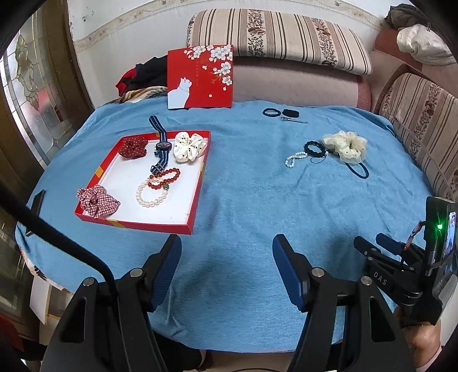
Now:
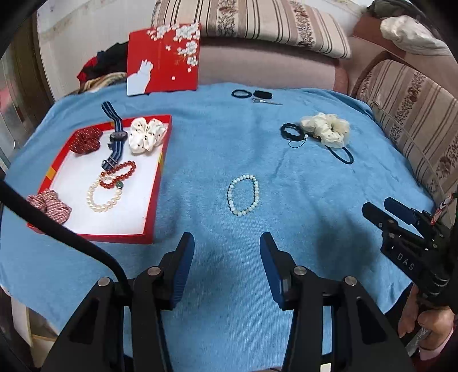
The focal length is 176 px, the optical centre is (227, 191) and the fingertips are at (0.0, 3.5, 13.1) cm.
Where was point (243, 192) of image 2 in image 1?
[268, 199]
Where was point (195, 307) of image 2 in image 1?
[217, 294]
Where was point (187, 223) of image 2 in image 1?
[222, 220]
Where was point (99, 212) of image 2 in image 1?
[147, 207]
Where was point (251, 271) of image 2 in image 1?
[269, 261]
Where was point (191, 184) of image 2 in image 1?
[227, 190]
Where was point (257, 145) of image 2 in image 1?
[283, 160]
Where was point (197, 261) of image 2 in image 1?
[227, 250]
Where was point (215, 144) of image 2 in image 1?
[248, 158]
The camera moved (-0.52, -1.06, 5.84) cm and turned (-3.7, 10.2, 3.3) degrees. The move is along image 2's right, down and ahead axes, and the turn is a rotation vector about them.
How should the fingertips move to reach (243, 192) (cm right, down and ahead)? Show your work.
In image 1: (268, 199)
Lens distortion: small
With the camera's turn undone = (268, 199) rotated by (3.7, -10.2, -3.3) degrees = (236, 186)
Shift in x = 236 - 243 = -7 px, too small to triangulate
Depth ~ 25.2 cm
Right of the camera = (x - centre x) * depth / focal length = (243 - 227) * 25.2 / 176 = 2.3 cm
Down from the camera = (y - centre y) * depth / focal length = (192 - 191) * 25.2 / 176 = 0.1 cm
From the fingertips = (right, down, depth) - fingertips = (2.3, 0.1, 25.2) - (0.0, 3.5, 13.1) = (2.3, -3.4, 12.1) cm
Would closing now pinch that exact spot? no
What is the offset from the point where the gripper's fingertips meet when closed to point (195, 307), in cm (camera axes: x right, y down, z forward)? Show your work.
In image 1: (217, 294)
Lens distortion: too large to triangulate
Depth ~ 15.7 cm
Right of the camera ~ -3.5 cm
Down from the camera ~ 12.4 cm
From the fingertips = (right, down, depth) - fingertips = (-3.5, 12.4, 15.7) - (0.0, 3.5, 13.1) = (-3.5, 8.9, 2.6) cm
Would closing now pinch that exact spot? no
